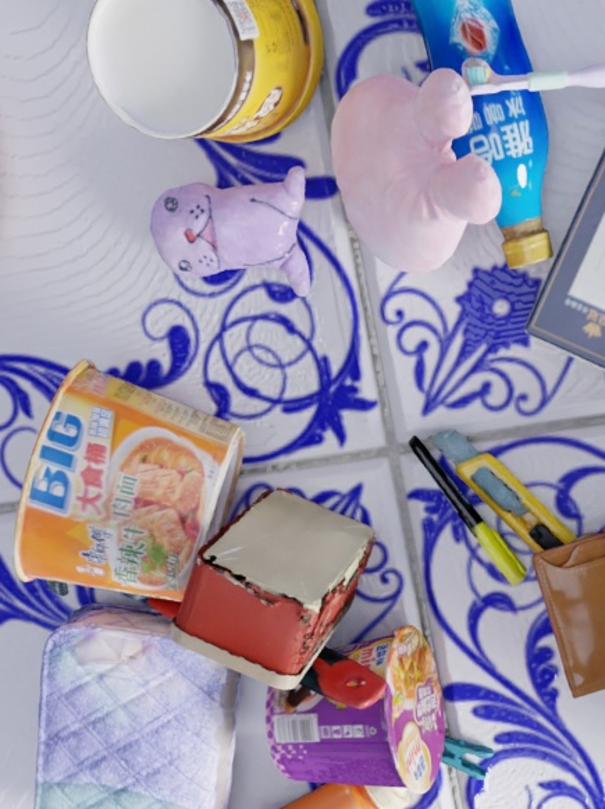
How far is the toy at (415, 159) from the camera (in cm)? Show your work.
Endpoints: (432, 71), (431, 271)
Real span ≈ 12.0 cm
Apparent span = √((432 − 431)² + (271 − 71)²) = 200 px
Focal length ≈ 1280 px
Depth = focal length × real span / apparent span = 1280 × 12.0 / 200 = 76.8 cm
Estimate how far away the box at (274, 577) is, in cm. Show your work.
Endpoints: (309, 500), (234, 671)
Real span ≈ 11.9 cm
Apparent span = √((309 − 234)² + (671 − 500)²) = 187 px
Depth = focal length × real span / apparent span = 1280 × 11.9 / 187 = 81.5 cm
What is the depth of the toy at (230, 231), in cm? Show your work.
Endpoints: (149, 227), (298, 227)
Real span ≈ 9.8 cm
Apparent span = 298 − 149 = 149 px
Depth = focal length × real span / apparent span = 1280 × 9.8 / 149 = 84.2 cm
